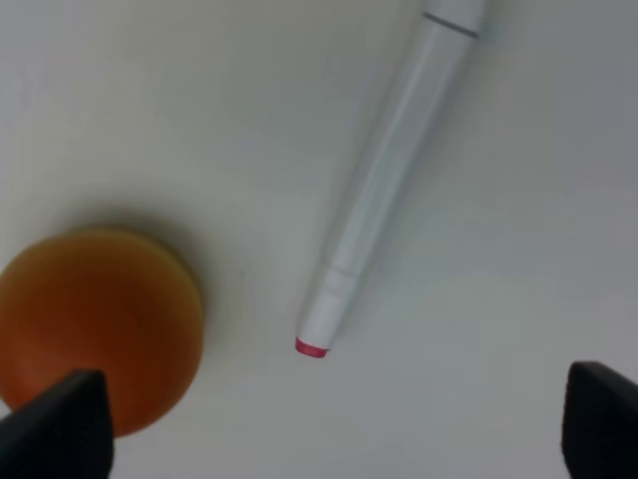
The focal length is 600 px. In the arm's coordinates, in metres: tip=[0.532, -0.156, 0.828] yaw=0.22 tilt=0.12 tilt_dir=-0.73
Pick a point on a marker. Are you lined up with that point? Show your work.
Marker: pixel (385, 191)
Where the gripper would land: (308, 189)
Gap right in the picture ≈ 0.025 m
Gap up in the picture ≈ 0.003 m
Picture right, in the arm's axes = (cos(yaw), sin(yaw)) = (cos(0.22), sin(0.22)) = (0.976, 0.218)
Picture up, in the arm's axes = (-sin(yaw), cos(yaw)) = (-0.218, 0.976)
Move = gap right × picture right + gap up × picture up = 0.025 × (0.976, 0.218) + 0.003 × (-0.218, 0.976) = (0.024, 0.008) m
Target = tip + move = (0.532, -0.156) + (0.024, 0.008) = (0.556, -0.148) m
Length of the move = √(0.024² + 0.008²) = 0.025 m
Lined up (within 0.02 m)? 0.025 ≥ 0.02, so no
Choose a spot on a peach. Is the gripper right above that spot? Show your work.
Peach: pixel (96, 324)
Where the gripper would land: (308, 189)
Gap right in the picture ≈ -0.064 m
Gap up in the picture ≈ -0.017 m
Picture right, in the arm's axes = (cos(yaw), sin(yaw)) = (cos(0.22), sin(0.22)) = (0.976, 0.218)
Picture up, in the arm's axes = (-sin(yaw), cos(yaw)) = (-0.218, 0.976)
Move = gap right × picture right + gap up × picture up = -0.064 × (0.976, 0.218) + (-0.017) × (-0.218, 0.976) = (-0.059, -0.031) m
Target = tip + move = (0.532, -0.156) + (-0.059, -0.031) = (0.473, -0.187) m
Length of the move = √((-0.059)² + (-0.031)²) = 0.067 m
Lined up (within 0.02 m)? 0.067 ≥ 0.02, so no
